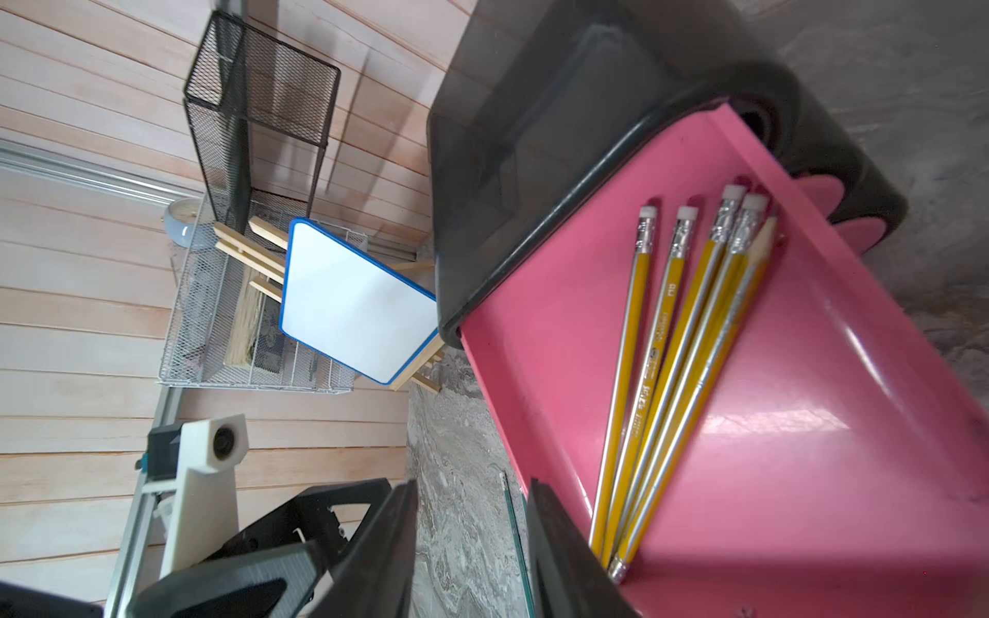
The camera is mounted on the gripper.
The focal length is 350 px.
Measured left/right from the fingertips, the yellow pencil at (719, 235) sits 0.090m right.
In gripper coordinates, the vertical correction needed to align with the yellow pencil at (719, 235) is 0.052m up.
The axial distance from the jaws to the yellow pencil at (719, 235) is 0.064m.
